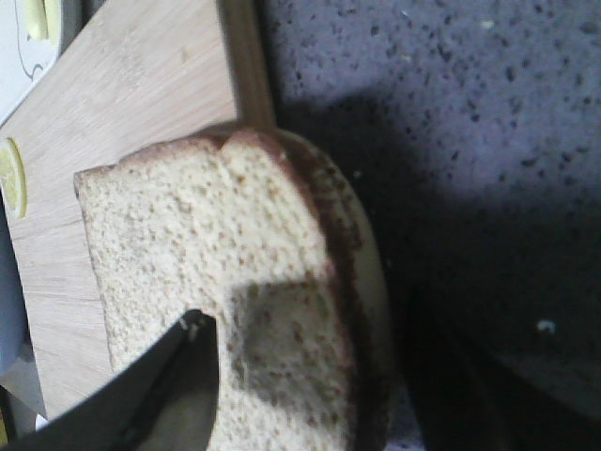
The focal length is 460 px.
Input: If the hand keeps moving straight where it points, how far until the fingertips are level with the cutting board at (145,77), in centimeters? No need to be exact. Format: JSON
Output: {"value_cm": 9}
Input: How much should the hand move in the plane at right angles to the fingers to point right at the cutting board at (145,77), in centimeters? No need to be exact. Format: JSON Use signs: + is left and down.
Output: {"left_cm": 6, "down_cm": -6}
